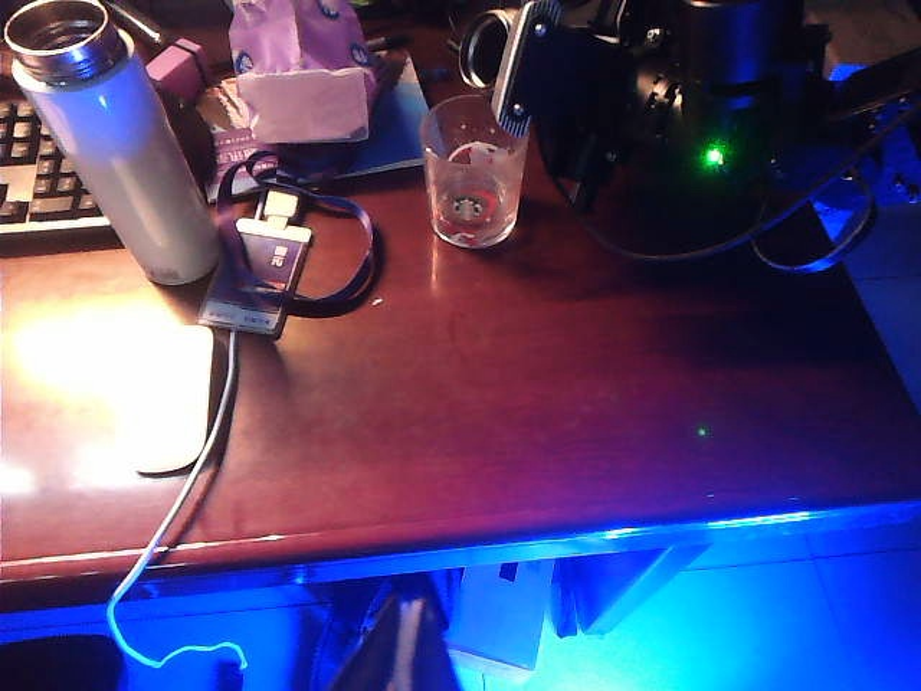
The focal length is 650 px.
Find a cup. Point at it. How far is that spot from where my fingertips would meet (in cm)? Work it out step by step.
Where the fingertips would meet: pixel (408, 609), depth ≈ 9.5 cm
Cup: pixel (475, 193), depth ≈ 48.1 cm
Forward = object depth - fingertip depth = 48.1 - 9.5 = 38.6 cm
Right of the fingertips ≈ 1.1 cm
Down from the fingertips ≈ -15.1 cm
Total distance = √(forward² + right² + down²) = √(38.6² + 1.1² + (-15.1)²) = 41.5 cm
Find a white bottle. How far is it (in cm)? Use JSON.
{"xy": [78, 71], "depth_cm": 35.7}
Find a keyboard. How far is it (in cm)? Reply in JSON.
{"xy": [46, 197], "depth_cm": 52.6}
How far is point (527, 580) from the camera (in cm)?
110.4
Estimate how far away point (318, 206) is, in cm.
55.7
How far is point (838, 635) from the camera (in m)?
1.215
